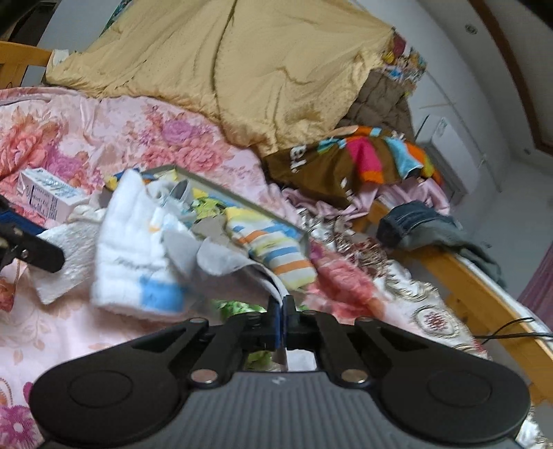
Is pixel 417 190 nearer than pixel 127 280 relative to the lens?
No

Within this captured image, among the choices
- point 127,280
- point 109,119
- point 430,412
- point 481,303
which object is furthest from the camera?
point 109,119

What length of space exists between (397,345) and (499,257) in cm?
295.6

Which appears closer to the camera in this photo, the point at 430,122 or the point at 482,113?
the point at 430,122

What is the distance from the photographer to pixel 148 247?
0.169 meters

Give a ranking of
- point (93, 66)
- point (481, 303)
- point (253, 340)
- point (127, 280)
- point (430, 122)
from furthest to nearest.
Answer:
point (430, 122)
point (93, 66)
point (481, 303)
point (127, 280)
point (253, 340)

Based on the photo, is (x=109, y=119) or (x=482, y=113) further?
(x=482, y=113)

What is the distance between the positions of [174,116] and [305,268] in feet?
2.257

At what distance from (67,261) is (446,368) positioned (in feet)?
0.756

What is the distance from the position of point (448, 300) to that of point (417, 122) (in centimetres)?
158.5

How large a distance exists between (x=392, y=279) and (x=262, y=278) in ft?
1.187

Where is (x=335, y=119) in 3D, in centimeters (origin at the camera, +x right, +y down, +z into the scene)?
(20.6, -44.6, 86.2)

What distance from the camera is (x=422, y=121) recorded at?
1.500 m

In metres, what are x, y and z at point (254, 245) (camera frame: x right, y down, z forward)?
(-0.035, 0.007, 0.347)

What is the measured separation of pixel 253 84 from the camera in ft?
3.098

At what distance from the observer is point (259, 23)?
2.900 ft

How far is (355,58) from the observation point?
0.881 meters

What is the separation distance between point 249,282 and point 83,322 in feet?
0.504

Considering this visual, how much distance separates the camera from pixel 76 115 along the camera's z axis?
15.87 inches

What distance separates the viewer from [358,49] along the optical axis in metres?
1.014

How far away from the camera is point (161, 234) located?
0.182 meters

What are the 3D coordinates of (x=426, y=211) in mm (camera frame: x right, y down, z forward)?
(342, -67, 527)

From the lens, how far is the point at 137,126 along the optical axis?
610mm
